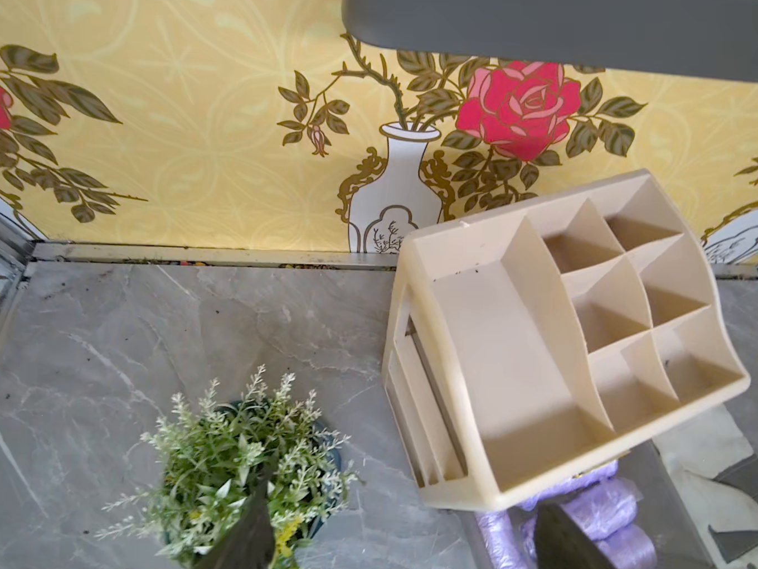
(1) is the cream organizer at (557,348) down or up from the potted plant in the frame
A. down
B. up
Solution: B. up
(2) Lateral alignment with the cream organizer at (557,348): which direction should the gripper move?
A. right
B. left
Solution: A. right
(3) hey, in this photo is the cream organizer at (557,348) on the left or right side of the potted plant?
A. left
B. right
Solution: B. right
